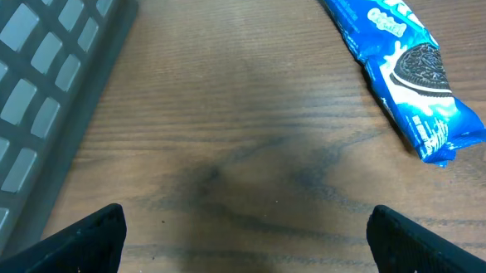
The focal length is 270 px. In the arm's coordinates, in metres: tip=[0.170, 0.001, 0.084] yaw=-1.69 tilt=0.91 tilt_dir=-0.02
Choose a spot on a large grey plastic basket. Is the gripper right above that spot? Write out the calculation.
Large grey plastic basket: at (55, 18)
Spot straight below the gripper: (259, 234)
Offset right in the image ≈ -0.121 m
Offset up in the image ≈ 0.122 m
Image right, in the arm's axes = (cos(yaw), sin(yaw)) = (cos(-1.69), sin(-1.69)) = (-0.119, -0.993)
Image up, in the arm's axes = (-sin(yaw), cos(yaw)) = (0.993, -0.119)
Move = offset right × image right + offset up × image up = -0.121 × (-0.119, -0.993) + 0.122 × (0.993, -0.119) = (0.136, 0.106) m
Goal = tip + move = (0.170, 0.001) + (0.136, 0.106) = (0.306, 0.107) m
Distance to move = √(0.136² + 0.106²) = 0.172 m
Lined up (within 0.02 m)? 0.172 ≥ 0.02, so no
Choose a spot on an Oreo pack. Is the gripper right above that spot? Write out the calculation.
Oreo pack: at (392, 44)
Spot straight below the gripper: (259, 234)
Offset right in the image ≈ 0.102 m
Offset up in the image ≈ 0.127 m
Image right, in the arm's axes = (cos(yaw), sin(yaw)) = (cos(-1.69), sin(-1.69)) = (-0.119, -0.993)
Image up, in the arm's axes = (-sin(yaw), cos(yaw)) = (0.993, -0.119)
Move = offset right × image right + offset up × image up = 0.102 × (-0.119, -0.993) + 0.127 × (0.993, -0.119) = (0.114, -0.116) m
Goal = tip + move = (0.170, 0.001) + (0.114, -0.116) = (0.284, -0.115) m
Distance to move = √(0.114² + (-0.116)²) = 0.163 m
Lined up (within 0.02 m)? 0.163 ≥ 0.02, so no
